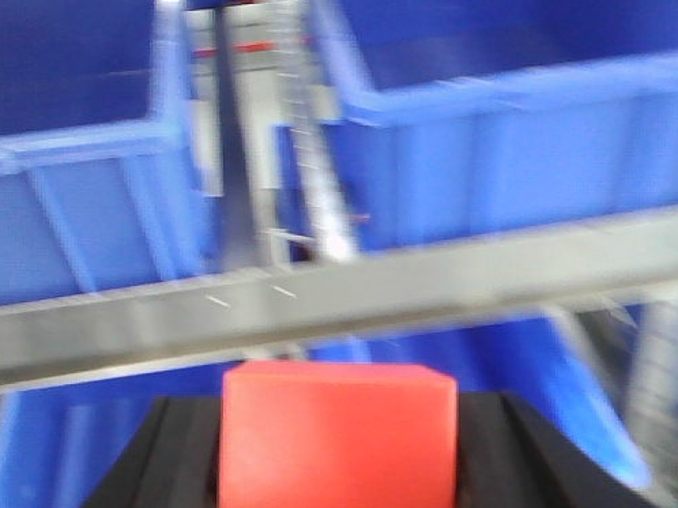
Prompt: Tell me the distance from the viewpoint to the surface at 580,173.
(A) 19 cm
(B) 59 cm
(C) 40 cm
(D) 27 cm
Response: B

Prompt: Judge whether the surface at 421,320 lies more than 200 cm away from the camera.
(A) Yes
(B) No
Response: B

Prompt: Is the surface at 10,91 nearer than 200 cm to the camera or not?
(A) Yes
(B) No
Response: A

